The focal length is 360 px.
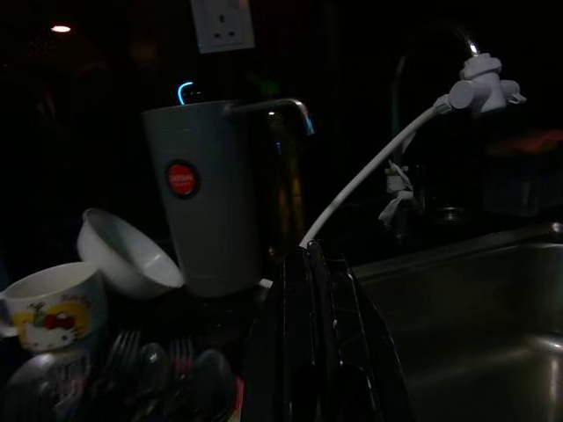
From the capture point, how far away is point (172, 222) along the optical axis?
1.414 ft

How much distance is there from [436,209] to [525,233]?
5.54 inches

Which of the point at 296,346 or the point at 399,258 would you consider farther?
the point at 399,258

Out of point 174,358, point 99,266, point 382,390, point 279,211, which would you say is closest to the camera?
point 382,390

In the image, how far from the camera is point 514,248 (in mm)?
557

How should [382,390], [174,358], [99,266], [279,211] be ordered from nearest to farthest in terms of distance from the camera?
[382,390], [174,358], [99,266], [279,211]

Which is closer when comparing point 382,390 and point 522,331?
point 382,390

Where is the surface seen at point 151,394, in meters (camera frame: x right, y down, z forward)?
(-0.096, 0.136, 0.260)

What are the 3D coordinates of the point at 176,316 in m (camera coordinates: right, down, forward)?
(-0.125, 0.126, 0.416)

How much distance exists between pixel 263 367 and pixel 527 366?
642 mm

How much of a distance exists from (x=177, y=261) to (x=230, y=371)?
0.267 m

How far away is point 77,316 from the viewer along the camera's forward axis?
0.341 metres

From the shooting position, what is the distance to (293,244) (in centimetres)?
50.6

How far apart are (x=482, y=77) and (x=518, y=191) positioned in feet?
1.038

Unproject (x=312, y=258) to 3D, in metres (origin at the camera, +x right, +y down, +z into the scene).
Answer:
(0.008, 0.013, 0.093)

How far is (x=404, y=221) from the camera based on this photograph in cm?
56.0

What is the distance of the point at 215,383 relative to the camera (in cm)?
26.3

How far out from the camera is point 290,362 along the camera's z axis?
0.066 metres

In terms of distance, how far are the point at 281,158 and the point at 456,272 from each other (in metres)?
0.318

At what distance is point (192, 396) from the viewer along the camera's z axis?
0.256m

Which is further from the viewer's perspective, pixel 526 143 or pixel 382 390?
pixel 526 143

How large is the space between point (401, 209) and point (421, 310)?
155 mm

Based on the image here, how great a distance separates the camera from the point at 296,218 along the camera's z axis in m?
0.498
